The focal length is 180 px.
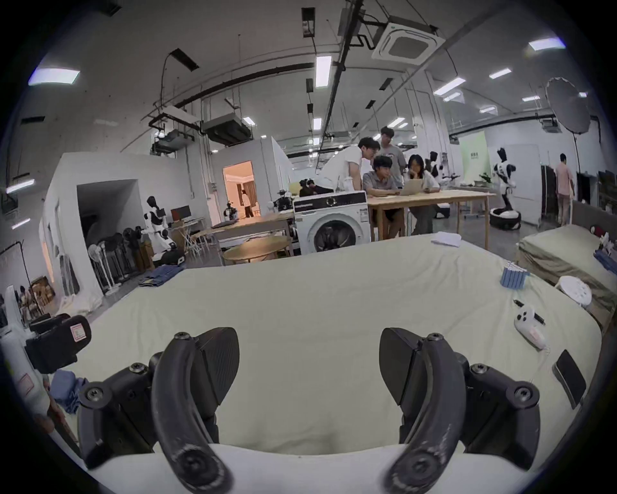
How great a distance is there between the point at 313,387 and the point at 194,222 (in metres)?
5.271

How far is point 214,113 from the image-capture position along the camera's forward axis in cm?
493.6

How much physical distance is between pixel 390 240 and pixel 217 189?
643.9 cm

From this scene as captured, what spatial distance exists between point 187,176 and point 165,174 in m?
0.919

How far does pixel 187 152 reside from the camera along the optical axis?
15.579 feet

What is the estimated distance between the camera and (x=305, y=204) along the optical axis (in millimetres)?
1363

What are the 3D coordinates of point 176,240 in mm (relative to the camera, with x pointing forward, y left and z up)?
(3823, 3314, 177)

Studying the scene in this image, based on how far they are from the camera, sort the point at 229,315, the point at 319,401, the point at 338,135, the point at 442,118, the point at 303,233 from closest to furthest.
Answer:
1. the point at 319,401
2. the point at 229,315
3. the point at 303,233
4. the point at 442,118
5. the point at 338,135

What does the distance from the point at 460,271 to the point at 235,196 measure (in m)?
6.816

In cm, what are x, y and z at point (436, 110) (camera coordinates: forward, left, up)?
(409.6, -447.0, 476.5)

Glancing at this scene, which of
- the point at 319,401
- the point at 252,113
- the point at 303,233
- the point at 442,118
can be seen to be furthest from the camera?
the point at 252,113

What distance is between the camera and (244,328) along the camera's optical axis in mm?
449

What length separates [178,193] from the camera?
183.60 inches

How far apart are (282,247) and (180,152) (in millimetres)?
5985

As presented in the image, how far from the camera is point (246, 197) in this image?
20.553 ft

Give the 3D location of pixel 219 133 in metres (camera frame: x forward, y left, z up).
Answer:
(4.256, 2.592, 3.317)

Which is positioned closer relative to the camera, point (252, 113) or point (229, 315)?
point (229, 315)

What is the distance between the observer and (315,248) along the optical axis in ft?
4.855

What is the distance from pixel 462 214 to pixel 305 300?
4.907 meters

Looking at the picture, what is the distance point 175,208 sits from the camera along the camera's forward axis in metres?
4.524

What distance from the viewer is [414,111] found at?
15.014 ft

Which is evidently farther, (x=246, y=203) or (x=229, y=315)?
(x=246, y=203)

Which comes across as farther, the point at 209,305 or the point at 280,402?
the point at 209,305
